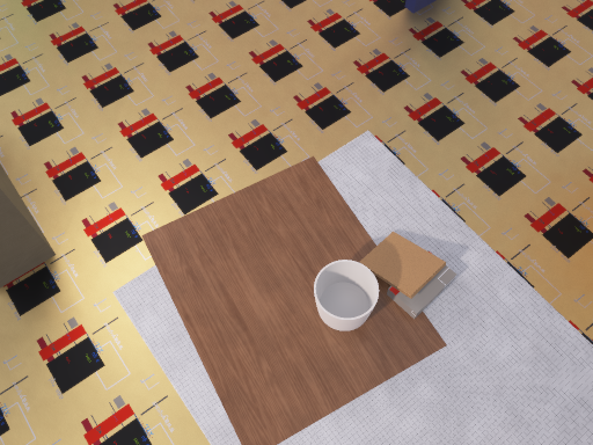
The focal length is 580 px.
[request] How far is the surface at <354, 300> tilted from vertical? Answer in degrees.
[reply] 90
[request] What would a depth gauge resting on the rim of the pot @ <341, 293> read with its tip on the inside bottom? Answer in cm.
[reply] 7.8
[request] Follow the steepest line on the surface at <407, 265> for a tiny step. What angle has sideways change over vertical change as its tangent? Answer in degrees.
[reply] 71
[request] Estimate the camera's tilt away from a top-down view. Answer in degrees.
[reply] 30
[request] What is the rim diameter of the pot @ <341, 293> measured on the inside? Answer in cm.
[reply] 11.3
